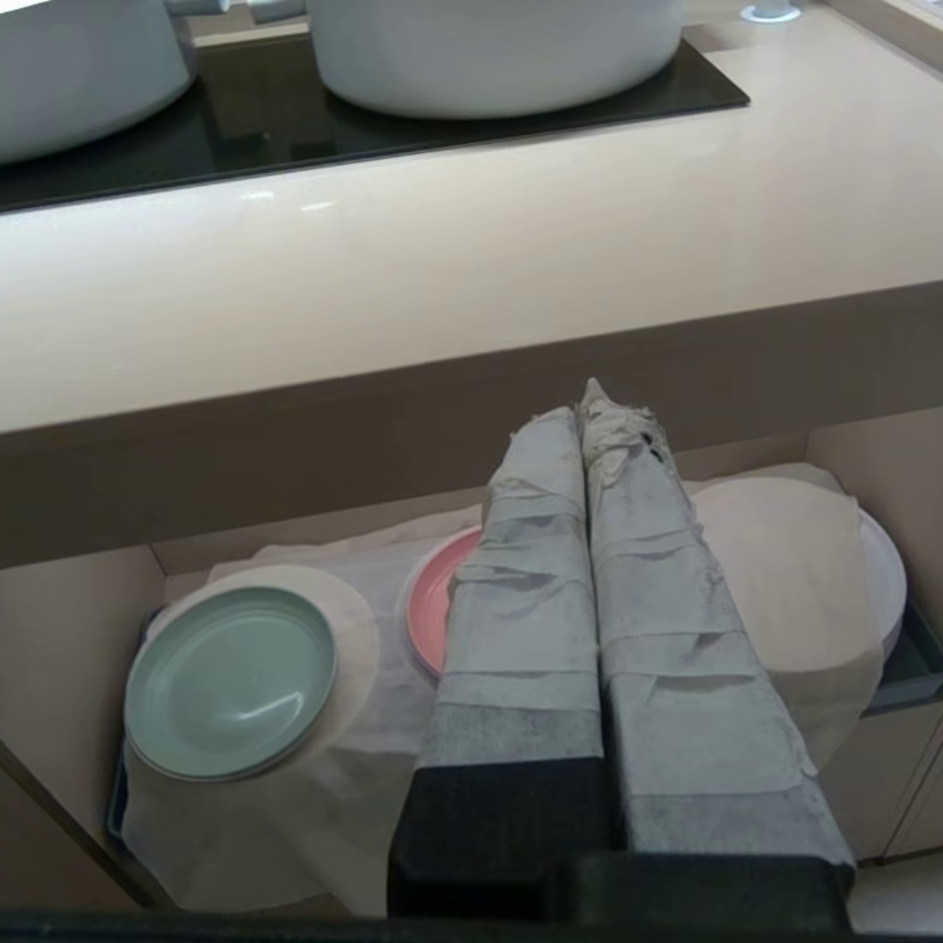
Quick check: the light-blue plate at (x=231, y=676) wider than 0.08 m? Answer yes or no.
Yes.

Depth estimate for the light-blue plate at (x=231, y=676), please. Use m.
0.772 m.

